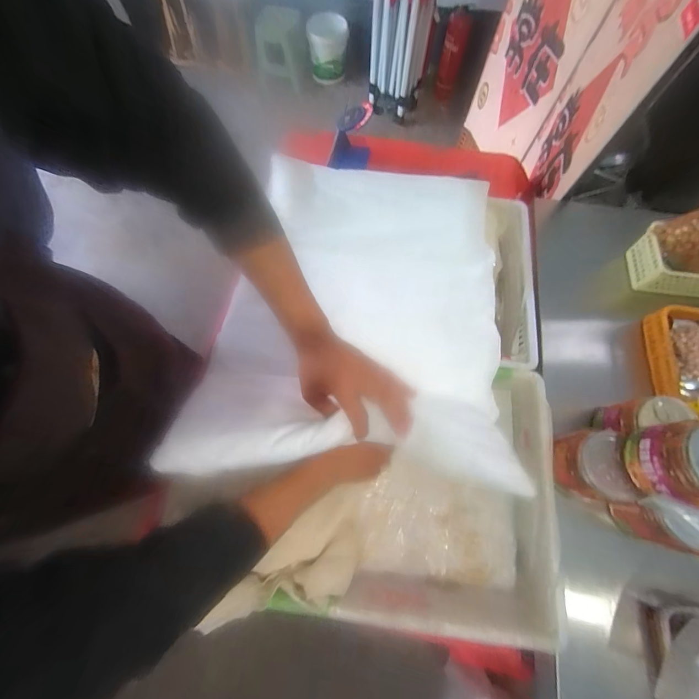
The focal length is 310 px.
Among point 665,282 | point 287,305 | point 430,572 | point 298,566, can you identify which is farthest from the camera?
point 665,282

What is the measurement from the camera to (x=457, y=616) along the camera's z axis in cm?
47.0

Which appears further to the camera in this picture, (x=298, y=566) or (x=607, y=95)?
(x=607, y=95)

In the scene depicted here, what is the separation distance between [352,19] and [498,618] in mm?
3019

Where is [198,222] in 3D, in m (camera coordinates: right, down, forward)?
(-0.184, -0.155, 0.384)

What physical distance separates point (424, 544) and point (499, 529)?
14.1 cm

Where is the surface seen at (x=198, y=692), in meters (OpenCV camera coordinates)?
(-0.643, 1.462, 1.338)

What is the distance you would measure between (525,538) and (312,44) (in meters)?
2.95

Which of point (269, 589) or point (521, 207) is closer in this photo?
point (269, 589)

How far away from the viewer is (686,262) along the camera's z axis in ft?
2.12

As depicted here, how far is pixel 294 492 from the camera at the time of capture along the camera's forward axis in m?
0.43

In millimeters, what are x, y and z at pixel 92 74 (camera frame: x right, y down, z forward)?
(-213, -228, 260)

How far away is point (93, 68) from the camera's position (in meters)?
0.26

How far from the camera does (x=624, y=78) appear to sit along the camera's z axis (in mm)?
656

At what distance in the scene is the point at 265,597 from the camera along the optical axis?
0.45 m

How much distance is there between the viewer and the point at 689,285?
0.63 meters

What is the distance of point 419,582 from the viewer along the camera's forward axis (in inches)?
21.96

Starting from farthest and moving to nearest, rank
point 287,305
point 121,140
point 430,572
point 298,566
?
point 430,572 > point 298,566 > point 287,305 > point 121,140

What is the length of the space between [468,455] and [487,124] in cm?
160.5

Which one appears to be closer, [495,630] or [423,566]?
[495,630]

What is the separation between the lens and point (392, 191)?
705 millimetres

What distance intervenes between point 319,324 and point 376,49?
2595 millimetres

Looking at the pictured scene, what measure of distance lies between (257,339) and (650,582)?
32.60 inches
